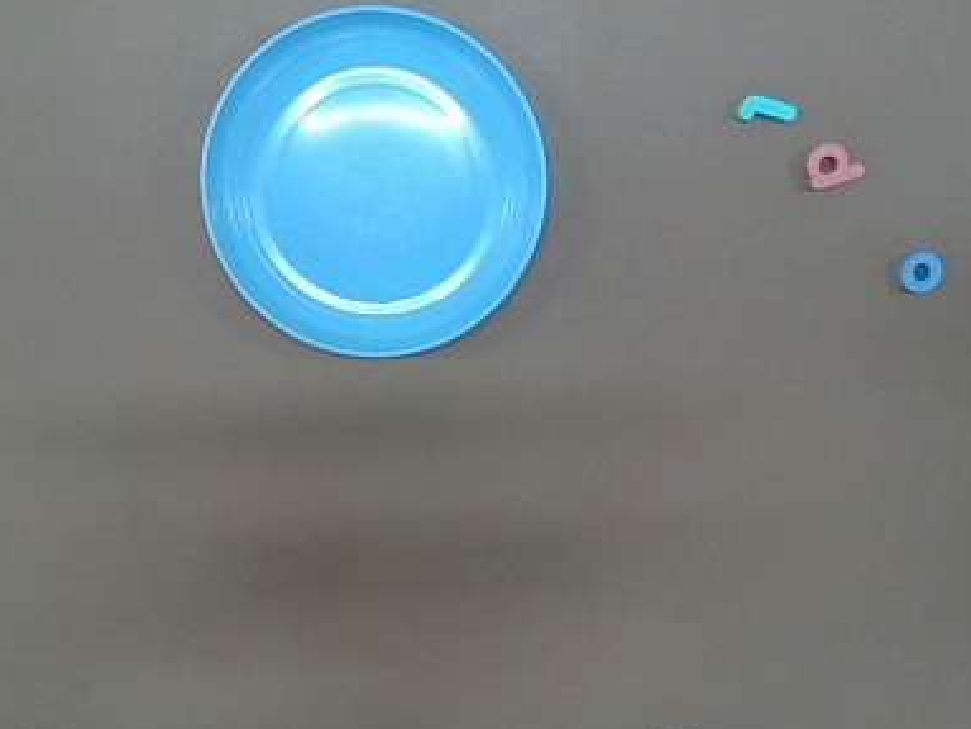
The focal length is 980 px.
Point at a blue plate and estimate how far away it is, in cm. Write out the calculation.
Location: (372, 165)
Edge pixels: (251, 59), (496, 304)
Size in the image = √((496 - 251)² + (304 - 59)²) = 346 px
Actual size ≈ 19.8 cm
Depth = focal length · actual size / size in the image = 980 · 19.8 / 346 = 56.1 cm
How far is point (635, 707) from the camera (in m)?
0.660
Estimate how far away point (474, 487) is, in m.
0.625
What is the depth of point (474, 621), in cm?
64.4
